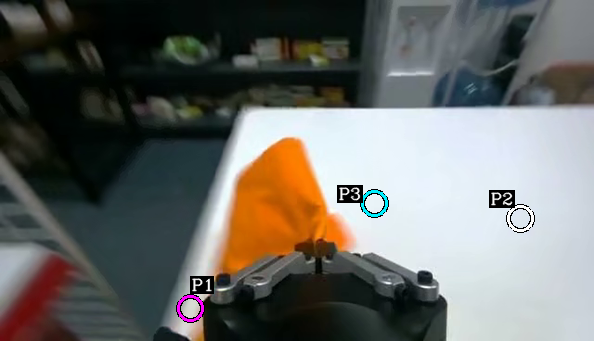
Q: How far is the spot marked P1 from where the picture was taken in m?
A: 0.316
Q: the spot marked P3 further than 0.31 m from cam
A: yes
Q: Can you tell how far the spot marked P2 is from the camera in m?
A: 0.393
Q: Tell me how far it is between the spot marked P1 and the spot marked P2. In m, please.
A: 0.417
